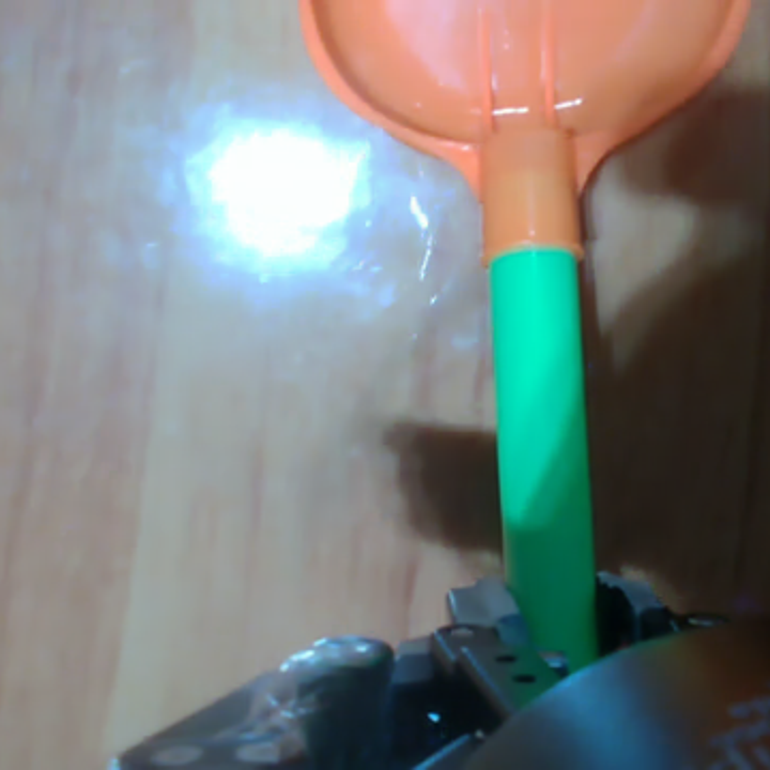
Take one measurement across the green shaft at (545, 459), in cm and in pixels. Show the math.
Physical size ≈ 1.6 cm
Edges: (498, 462), (586, 457)
Size in pixels = √((586 − 498)² + (462 − 457)²) = 88 px
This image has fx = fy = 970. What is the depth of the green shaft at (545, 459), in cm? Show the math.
Distance from the camera = focal length × physical size / size in pixels = 970 × 1.6 / 88 = 17.6 cm
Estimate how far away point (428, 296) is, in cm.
27.1
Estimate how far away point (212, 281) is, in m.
0.274
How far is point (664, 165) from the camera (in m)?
0.260
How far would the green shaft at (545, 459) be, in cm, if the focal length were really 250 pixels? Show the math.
Distance from the camera = focal length × physical size / size in pixels = 250 × 1.6 / 88 = 4.5 cm
